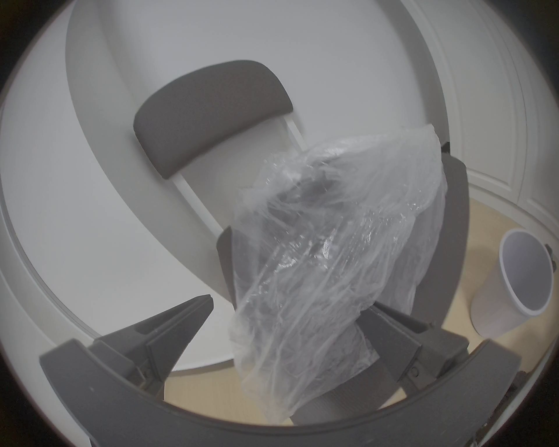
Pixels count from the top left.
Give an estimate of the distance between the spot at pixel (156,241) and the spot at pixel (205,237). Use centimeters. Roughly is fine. Looks like 15 cm.
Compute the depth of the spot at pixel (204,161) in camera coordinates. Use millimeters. Roughly 388 mm.
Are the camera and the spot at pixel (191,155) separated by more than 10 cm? Yes.
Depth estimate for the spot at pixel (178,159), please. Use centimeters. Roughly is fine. 26 cm, roughly.
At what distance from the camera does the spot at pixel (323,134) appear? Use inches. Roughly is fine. Close to 18 in.
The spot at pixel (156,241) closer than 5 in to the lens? No.
